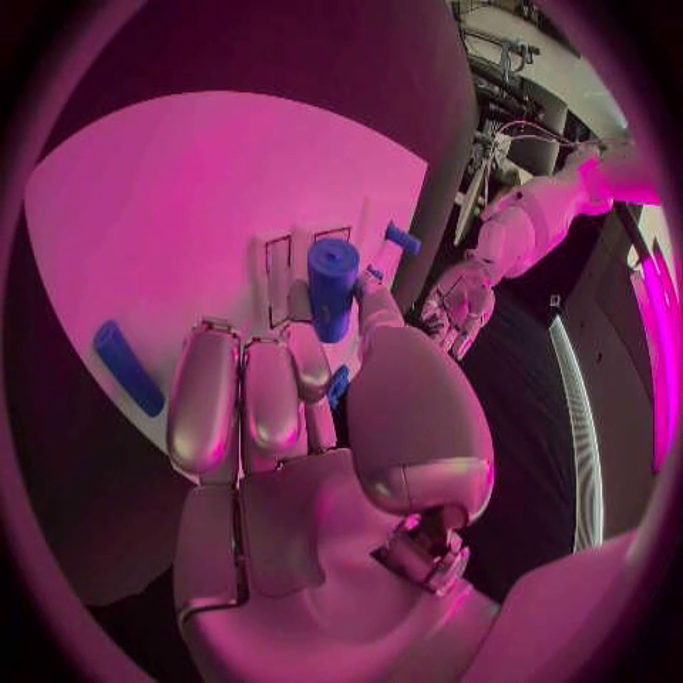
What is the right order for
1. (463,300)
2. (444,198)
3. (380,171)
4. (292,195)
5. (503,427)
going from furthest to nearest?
1. (503,427)
2. (444,198)
3. (463,300)
4. (380,171)
5. (292,195)

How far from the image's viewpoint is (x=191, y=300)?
0.292 feet

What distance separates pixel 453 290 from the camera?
0.983ft

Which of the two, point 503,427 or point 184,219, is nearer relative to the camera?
point 184,219

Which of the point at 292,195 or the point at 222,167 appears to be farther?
the point at 292,195

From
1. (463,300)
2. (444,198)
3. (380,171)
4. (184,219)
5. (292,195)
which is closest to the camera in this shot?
(184,219)

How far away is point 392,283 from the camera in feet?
1.167

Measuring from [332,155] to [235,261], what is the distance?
9.2cm

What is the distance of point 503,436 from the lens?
830 millimetres

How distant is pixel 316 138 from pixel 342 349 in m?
0.227

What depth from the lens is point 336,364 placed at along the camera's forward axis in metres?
0.307

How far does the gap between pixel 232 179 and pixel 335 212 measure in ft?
0.291

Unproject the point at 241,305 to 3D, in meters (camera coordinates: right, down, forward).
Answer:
(-0.065, -0.019, 0.120)

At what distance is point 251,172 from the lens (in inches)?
3.26

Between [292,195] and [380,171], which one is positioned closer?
[292,195]

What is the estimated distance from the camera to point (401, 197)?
0.717ft

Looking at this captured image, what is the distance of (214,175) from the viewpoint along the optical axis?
0.227ft

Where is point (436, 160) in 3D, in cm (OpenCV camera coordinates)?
(17.2, -25.2, 25.0)

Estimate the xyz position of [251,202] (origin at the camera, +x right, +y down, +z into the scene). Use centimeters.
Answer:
(-4.9, -6.3, 9.2)

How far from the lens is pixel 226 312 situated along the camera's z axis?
113mm

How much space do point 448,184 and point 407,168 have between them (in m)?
0.287

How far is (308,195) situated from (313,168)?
0.053 feet
